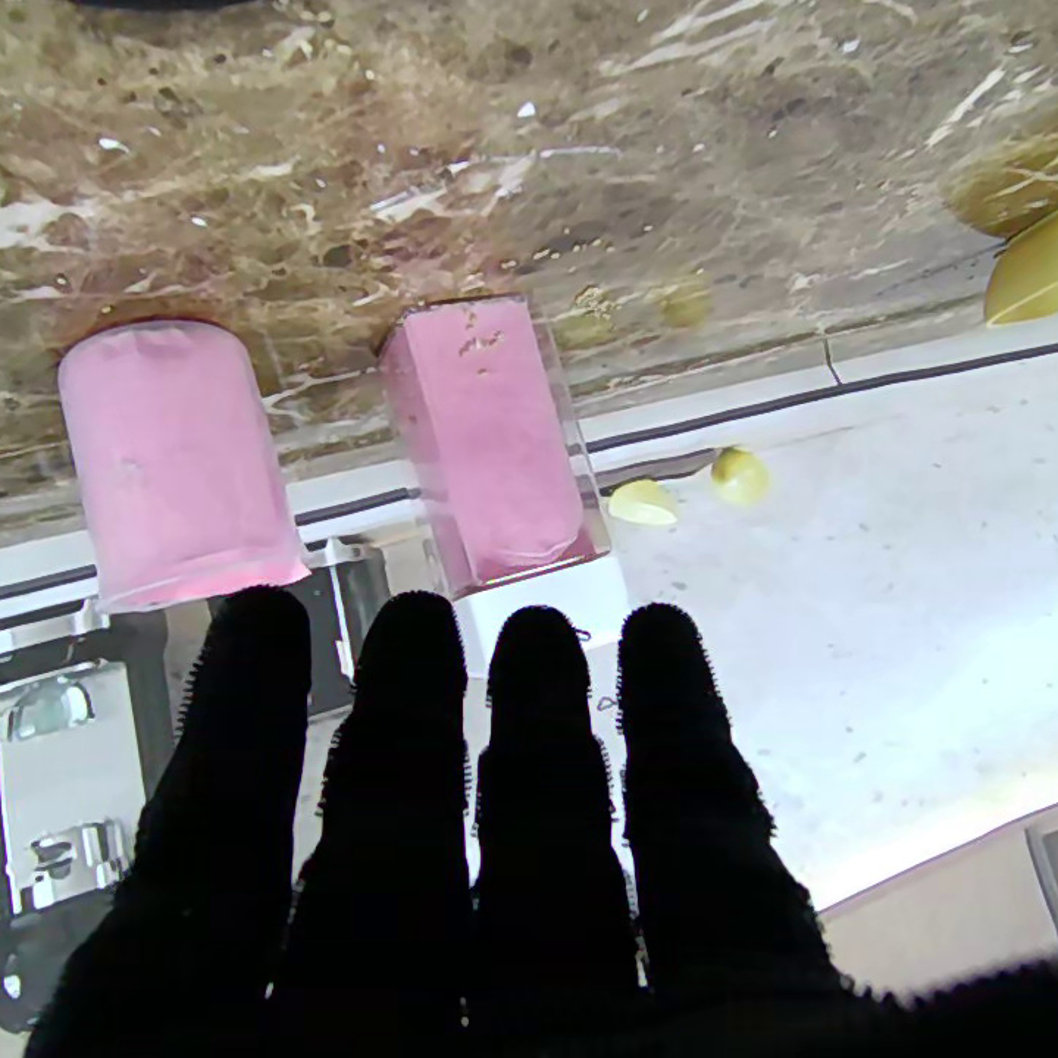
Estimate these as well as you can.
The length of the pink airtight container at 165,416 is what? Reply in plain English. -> Best guess, 83mm.
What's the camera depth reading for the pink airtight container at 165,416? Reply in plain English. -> Estimated at 235mm.
